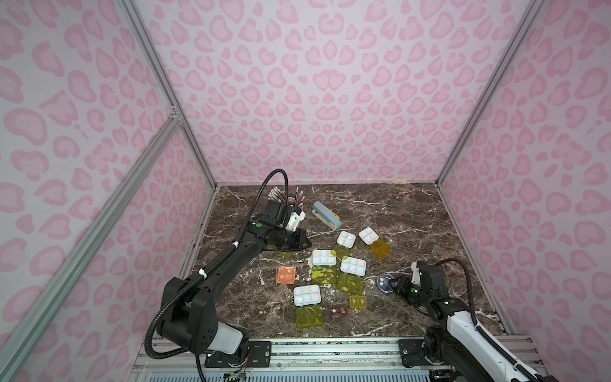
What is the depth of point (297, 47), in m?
0.812
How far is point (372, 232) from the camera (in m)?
1.033
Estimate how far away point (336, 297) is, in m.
0.866
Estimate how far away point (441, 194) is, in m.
1.246
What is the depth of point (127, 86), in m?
0.730
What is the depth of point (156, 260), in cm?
85.8
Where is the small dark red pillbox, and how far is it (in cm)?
(339, 310), 84.1 cm
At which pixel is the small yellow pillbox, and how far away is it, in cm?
(355, 301), 83.9 cm
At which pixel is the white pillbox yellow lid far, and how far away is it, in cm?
(381, 249), 99.2 cm
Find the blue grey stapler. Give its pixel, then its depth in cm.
(322, 212), 105.2 cm
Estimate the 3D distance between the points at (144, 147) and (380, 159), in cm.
96.6
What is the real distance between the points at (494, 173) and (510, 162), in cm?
8.7
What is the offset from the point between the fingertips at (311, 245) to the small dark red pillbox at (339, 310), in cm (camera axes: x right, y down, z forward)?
9.9, 23.1, 1.8
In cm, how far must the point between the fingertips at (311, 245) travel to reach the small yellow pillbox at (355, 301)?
25.5
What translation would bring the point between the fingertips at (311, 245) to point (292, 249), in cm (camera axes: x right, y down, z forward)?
-5.5, -0.5, -9.0
